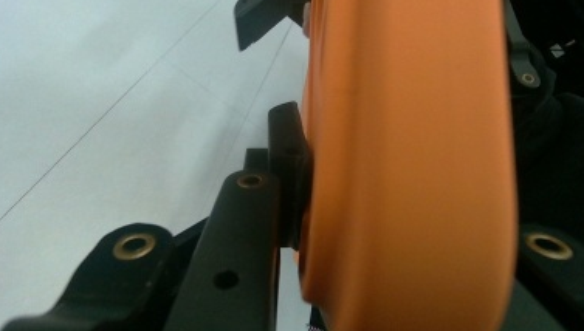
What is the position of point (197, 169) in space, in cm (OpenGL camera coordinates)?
(-7.2, -0.3, -25.5)

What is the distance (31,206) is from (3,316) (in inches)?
2.13

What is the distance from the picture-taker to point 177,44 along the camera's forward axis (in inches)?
12.30

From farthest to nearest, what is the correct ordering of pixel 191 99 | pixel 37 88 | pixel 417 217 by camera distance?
pixel 191 99
pixel 37 88
pixel 417 217

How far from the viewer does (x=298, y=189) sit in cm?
8.4

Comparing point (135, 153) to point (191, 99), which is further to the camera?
point (191, 99)

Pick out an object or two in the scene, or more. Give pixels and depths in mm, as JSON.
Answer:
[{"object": "case", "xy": [408, 161], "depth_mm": 50}]

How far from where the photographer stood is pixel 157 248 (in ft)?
0.22

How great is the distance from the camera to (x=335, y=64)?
0.06m

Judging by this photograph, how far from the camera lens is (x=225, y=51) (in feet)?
1.16

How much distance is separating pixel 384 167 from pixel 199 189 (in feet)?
0.70

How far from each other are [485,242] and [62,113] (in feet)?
0.79

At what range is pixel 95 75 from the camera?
9.40 inches

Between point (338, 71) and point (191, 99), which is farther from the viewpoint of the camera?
point (191, 99)

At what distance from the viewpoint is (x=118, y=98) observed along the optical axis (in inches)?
9.50

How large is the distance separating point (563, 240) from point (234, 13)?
0.484 feet

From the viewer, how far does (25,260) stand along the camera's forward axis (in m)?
0.16

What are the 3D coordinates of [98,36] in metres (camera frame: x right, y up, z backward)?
(-0.153, 0.103, -0.258)
